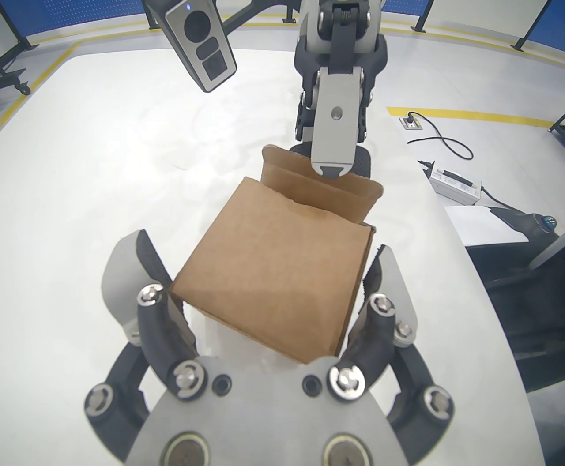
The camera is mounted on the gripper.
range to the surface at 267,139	10.7 inches.
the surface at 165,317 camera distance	3.0 inches.
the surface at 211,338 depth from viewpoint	6.2 inches.
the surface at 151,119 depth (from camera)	11.2 inches.
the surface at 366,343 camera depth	2.8 inches.
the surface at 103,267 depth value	7.1 inches.
